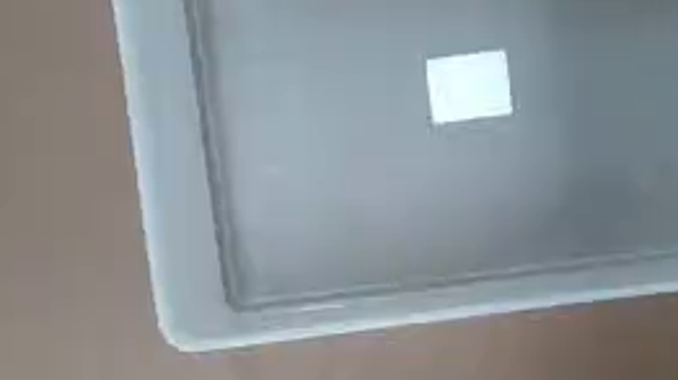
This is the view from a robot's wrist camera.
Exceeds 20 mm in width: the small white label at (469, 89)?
Yes.
